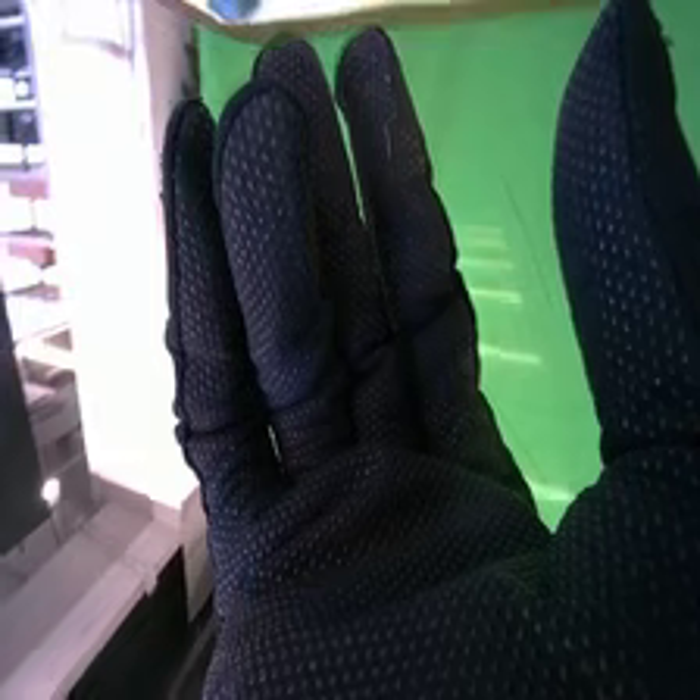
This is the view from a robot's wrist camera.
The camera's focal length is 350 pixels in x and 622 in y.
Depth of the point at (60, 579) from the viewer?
It's roughly 122.3 in from the lens.
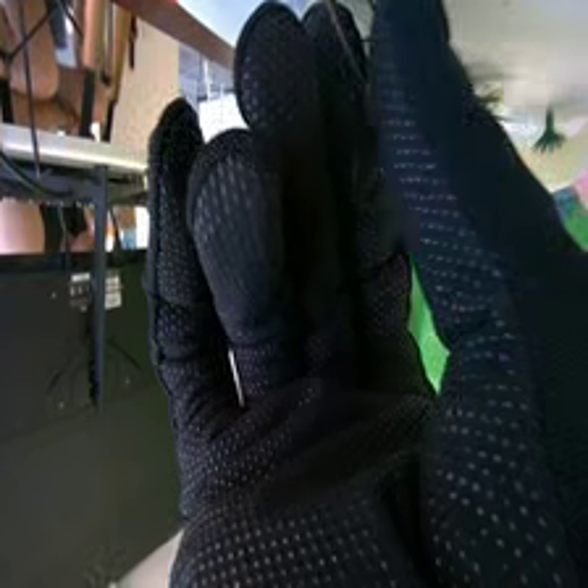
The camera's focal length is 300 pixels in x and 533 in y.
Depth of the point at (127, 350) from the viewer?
It's roughly 22.7 in from the lens.
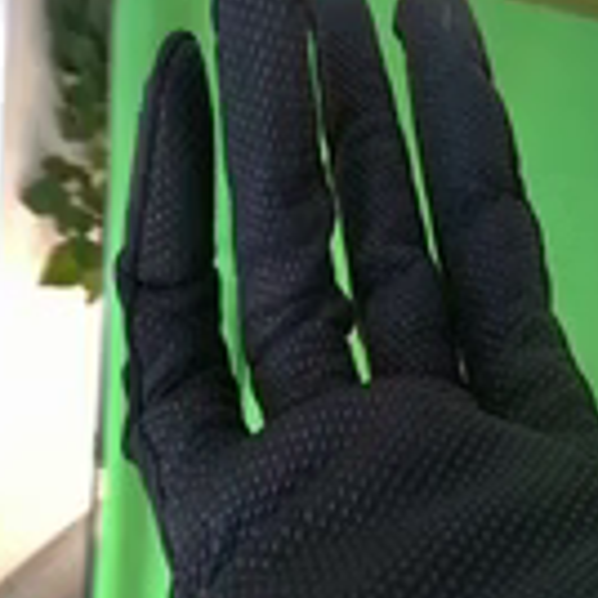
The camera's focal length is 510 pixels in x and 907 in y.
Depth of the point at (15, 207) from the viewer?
It's roughly 122.2 in from the lens.
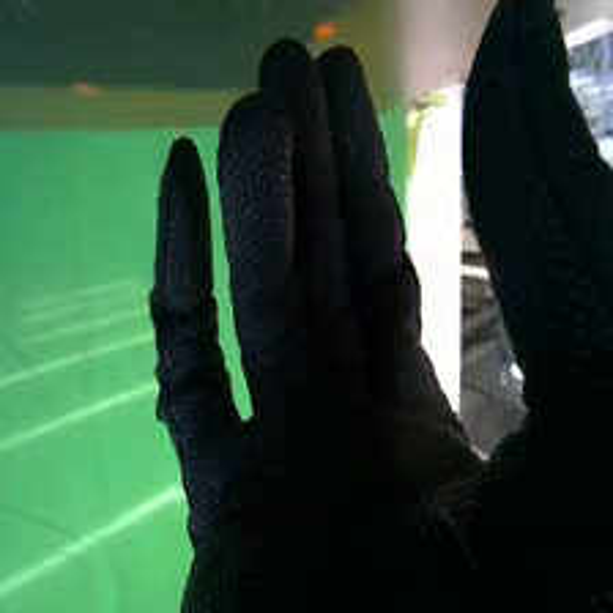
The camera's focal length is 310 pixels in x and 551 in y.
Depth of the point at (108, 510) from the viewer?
It's roughly 28.7 in from the lens.
